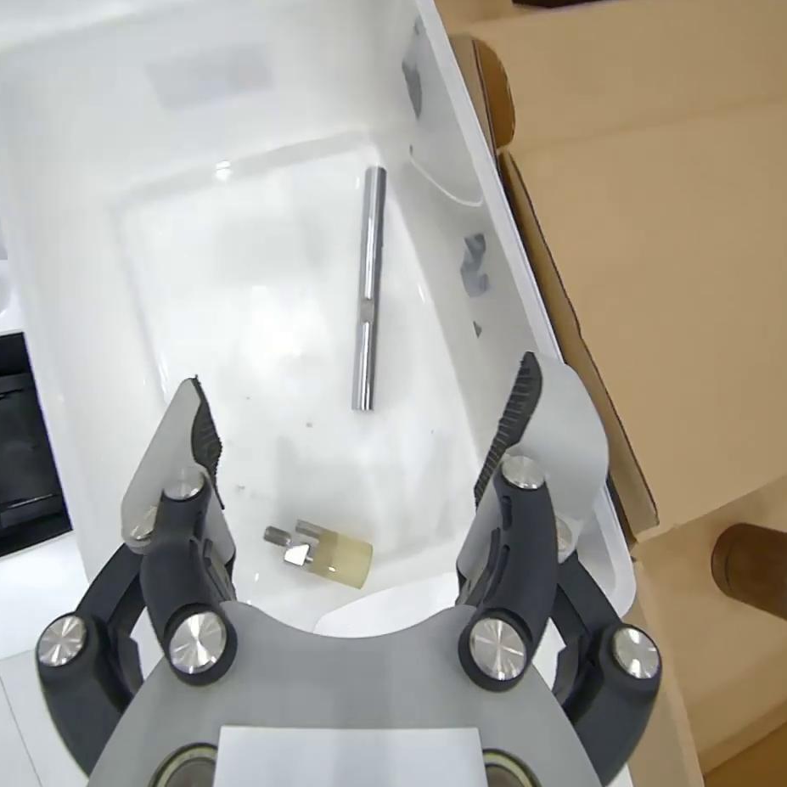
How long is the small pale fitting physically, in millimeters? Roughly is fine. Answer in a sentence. I'd guess 61 millimeters.
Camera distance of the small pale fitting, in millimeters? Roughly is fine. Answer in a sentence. The depth is 216 millimeters.
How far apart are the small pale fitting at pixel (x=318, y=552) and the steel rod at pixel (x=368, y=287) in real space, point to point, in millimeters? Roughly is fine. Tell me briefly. Roughly 152 millimeters in a straight line.
